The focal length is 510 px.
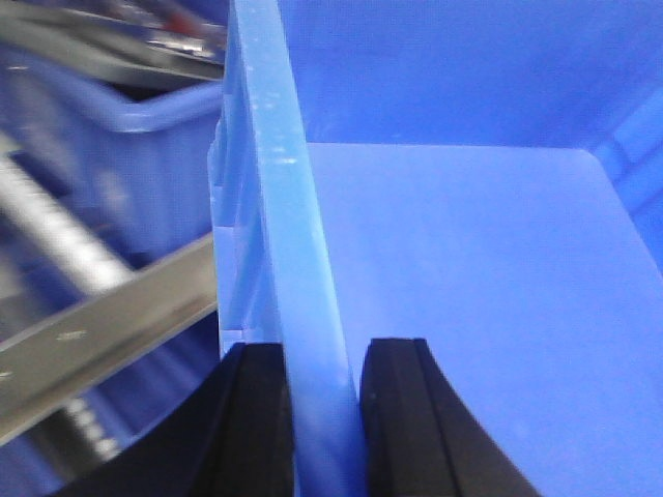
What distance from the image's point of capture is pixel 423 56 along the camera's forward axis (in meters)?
0.30

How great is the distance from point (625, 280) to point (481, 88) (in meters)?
0.18

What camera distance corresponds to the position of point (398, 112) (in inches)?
13.52

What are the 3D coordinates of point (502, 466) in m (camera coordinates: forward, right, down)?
(0.072, 0.026, 0.034)

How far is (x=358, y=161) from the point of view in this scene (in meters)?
0.36

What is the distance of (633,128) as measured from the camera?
15.47 inches

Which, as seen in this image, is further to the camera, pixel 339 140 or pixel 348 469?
pixel 339 140

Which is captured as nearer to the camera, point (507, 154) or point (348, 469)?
point (348, 469)

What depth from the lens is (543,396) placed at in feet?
0.99

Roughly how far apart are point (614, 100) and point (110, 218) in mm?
427

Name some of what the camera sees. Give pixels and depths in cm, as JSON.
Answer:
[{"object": "steel rack rail", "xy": [94, 331], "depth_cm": 41.9}, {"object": "blue bin", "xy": [466, 311], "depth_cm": 32.2}, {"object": "neighbour bin", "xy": [146, 134], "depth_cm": 36.1}]

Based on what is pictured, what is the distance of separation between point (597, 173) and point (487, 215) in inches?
4.82

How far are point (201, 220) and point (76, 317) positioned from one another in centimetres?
13.6

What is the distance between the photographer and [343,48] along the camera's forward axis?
28.2cm

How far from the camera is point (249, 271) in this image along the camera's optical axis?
0.17m

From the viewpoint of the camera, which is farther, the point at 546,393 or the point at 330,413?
the point at 546,393

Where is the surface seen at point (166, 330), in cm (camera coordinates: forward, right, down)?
(48.2, -14.0, 10.0)

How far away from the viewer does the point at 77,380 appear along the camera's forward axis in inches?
17.04
